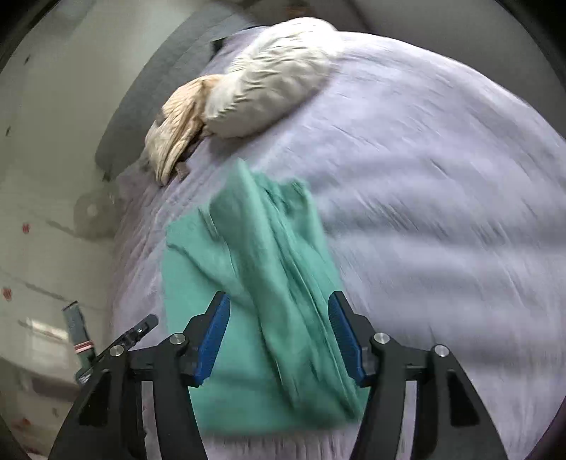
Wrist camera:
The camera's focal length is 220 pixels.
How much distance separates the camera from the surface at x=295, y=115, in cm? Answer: approximately 32.4 centimetres
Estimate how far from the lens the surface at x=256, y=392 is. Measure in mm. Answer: approximately 167 millimetres
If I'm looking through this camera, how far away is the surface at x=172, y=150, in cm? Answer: approximately 60.1 centimetres
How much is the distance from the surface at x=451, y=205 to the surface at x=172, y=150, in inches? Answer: approximately 28.2 inches
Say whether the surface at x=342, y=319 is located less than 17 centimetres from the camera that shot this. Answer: yes
